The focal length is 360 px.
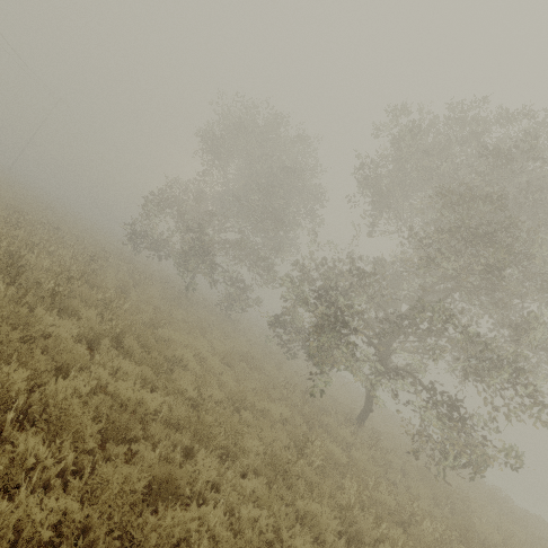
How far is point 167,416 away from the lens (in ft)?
21.9

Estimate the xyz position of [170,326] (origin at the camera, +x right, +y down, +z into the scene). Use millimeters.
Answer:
(-3692, 1814, 12754)

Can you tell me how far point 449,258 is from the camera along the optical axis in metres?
11.1

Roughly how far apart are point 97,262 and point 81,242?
62.7 inches

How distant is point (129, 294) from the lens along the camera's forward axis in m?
14.8

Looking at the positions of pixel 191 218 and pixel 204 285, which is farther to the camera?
pixel 204 285

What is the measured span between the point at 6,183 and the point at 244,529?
31.8 metres

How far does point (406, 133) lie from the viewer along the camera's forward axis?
1355cm

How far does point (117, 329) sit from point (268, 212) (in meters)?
14.2

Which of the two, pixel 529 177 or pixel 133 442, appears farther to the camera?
pixel 529 177

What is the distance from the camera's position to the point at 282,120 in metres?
24.5

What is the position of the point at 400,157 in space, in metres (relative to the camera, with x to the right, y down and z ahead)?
(5.16, -4.85, 14.92)

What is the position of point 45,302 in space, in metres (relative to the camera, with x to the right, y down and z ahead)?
(-4.95, 0.61, 7.51)

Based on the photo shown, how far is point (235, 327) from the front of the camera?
2252 cm

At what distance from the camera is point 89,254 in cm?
1583

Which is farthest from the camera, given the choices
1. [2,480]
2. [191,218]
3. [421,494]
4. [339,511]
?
[191,218]

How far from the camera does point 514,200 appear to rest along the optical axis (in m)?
12.2

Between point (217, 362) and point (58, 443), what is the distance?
273 inches

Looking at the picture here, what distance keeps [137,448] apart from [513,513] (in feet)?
63.9

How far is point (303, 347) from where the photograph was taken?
18.0 metres

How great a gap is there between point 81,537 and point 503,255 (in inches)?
415

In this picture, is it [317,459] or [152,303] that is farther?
[152,303]

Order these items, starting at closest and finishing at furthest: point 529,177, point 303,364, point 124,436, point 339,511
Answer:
point 124,436 < point 339,511 < point 529,177 < point 303,364
